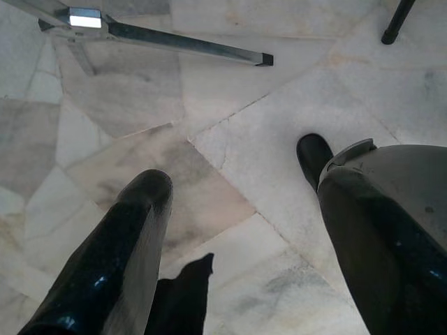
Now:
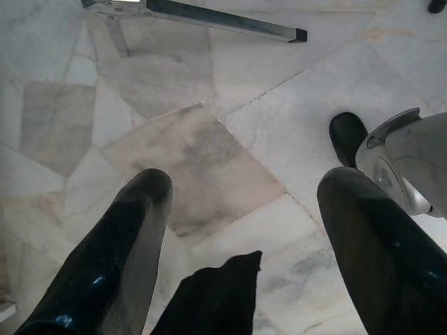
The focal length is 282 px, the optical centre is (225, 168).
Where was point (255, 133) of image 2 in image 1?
[224, 153]
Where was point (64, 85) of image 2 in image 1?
[26, 102]
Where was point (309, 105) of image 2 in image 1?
[276, 126]
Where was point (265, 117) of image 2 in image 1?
[234, 137]
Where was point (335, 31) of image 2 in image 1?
[300, 56]
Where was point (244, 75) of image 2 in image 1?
[213, 96]
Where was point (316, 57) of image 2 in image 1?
[282, 80]
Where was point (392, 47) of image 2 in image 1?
[352, 73]
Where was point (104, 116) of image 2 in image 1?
[69, 134]
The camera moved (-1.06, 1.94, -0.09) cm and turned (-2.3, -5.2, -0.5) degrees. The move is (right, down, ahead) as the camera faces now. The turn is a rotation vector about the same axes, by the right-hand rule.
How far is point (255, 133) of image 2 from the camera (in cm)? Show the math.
Same point in image 1: (224, 153)
Lens distortion: small
With the camera's turn undone = (224, 153) rotated by (2.3, 5.2, 0.5) degrees = (250, 142)
Parallax in y = 142 - 133 = 9 px, too small to triangulate
Depth ≈ 63.3 cm
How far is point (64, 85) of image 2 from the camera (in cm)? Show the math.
Same point in image 1: (26, 102)
Lens distortion: small
With the camera's turn undone = (26, 102) rotated by (2.3, 5.2, 0.5) degrees = (61, 93)
Parallax in y = 93 - 85 = 8 px, too small to triangulate
Depth ≈ 74.7 cm
